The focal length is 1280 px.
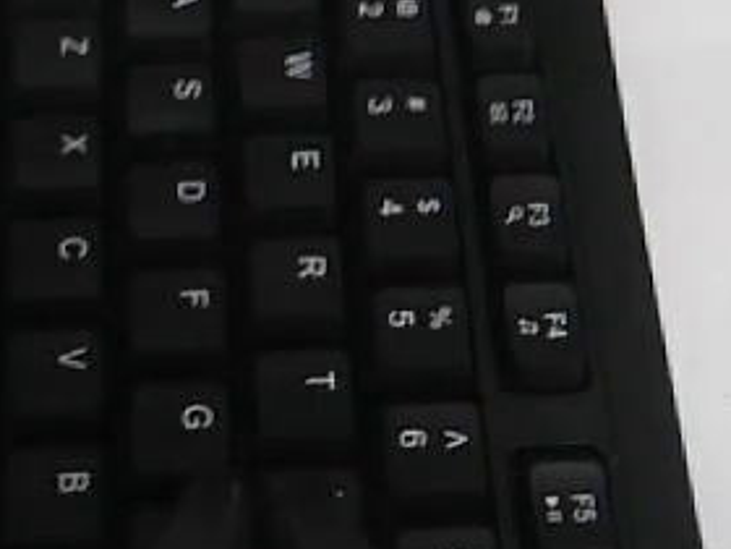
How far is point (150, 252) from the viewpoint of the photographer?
0.202 metres

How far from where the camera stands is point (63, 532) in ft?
0.601

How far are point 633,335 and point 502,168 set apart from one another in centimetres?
3.4

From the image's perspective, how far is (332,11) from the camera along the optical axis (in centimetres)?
22.3

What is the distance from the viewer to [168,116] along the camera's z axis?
0.688 ft

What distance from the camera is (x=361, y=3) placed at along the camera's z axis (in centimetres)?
22.1

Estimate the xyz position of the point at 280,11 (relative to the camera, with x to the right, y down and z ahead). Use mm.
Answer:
(-14, -45, 219)

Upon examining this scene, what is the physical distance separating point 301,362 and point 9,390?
0.044m

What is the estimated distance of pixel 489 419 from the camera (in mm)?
198

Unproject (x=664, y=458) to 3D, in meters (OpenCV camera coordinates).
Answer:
(0.044, 0.028, 0.199)

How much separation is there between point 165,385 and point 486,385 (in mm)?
49

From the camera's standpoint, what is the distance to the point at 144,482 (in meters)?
0.187

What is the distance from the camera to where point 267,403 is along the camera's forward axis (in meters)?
0.192

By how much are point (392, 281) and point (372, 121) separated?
2.7cm

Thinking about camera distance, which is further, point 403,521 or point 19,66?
point 19,66

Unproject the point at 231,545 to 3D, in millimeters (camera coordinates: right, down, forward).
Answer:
(-10, 21, 99)

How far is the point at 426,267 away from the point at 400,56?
3.8 cm

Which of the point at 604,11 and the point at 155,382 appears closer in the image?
the point at 155,382

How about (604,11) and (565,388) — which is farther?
(604,11)

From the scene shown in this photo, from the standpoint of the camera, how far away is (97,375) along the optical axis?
0.192 meters

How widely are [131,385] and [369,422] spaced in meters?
0.037
